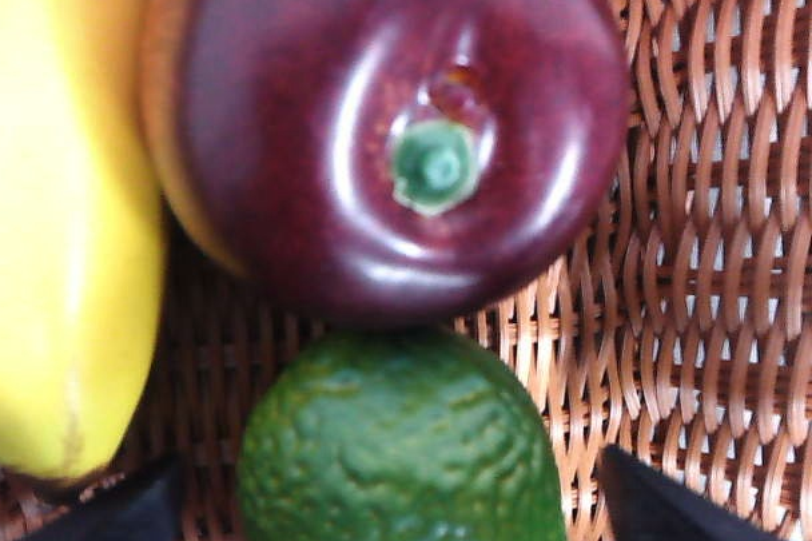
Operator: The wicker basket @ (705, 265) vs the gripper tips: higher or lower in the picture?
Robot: Higher
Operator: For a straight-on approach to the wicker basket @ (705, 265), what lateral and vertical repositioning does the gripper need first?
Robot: 6.6 centimetres to the right / 3.6 centimetres up
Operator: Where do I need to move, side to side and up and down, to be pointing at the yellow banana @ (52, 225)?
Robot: 5.1 centimetres to the left / 5.2 centimetres up
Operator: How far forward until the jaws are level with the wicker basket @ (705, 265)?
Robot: 2.2 centimetres
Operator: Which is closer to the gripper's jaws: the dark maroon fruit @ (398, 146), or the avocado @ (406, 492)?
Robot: The avocado
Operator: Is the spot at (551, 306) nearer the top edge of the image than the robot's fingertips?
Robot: Yes
